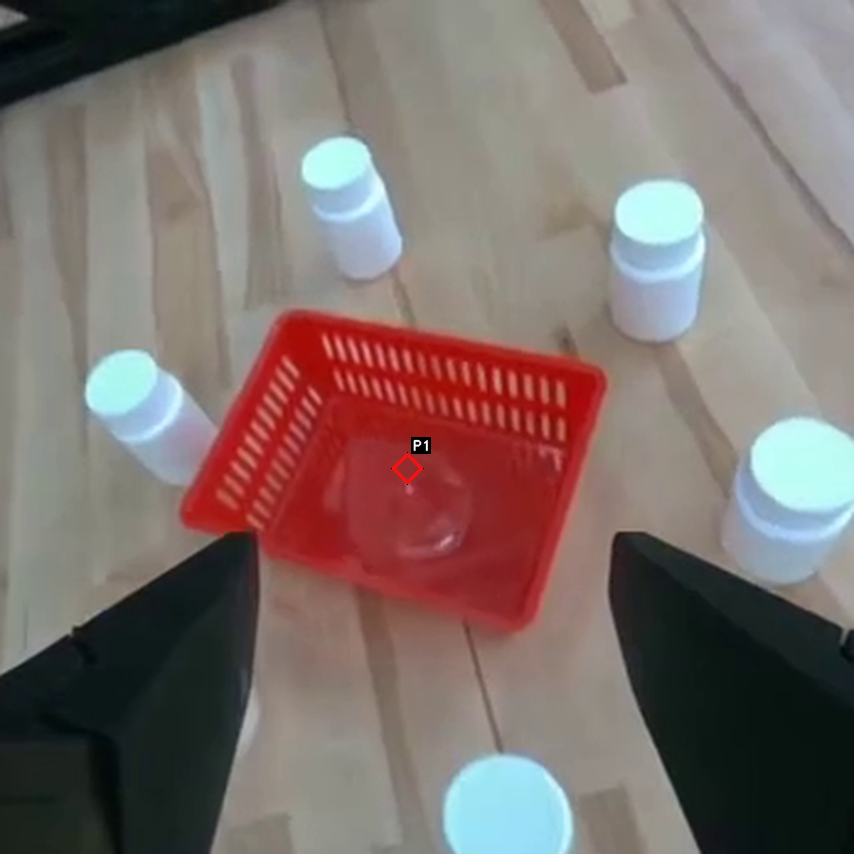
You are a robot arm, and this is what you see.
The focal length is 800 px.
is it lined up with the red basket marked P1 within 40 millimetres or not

No

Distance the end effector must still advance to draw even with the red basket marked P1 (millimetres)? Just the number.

256

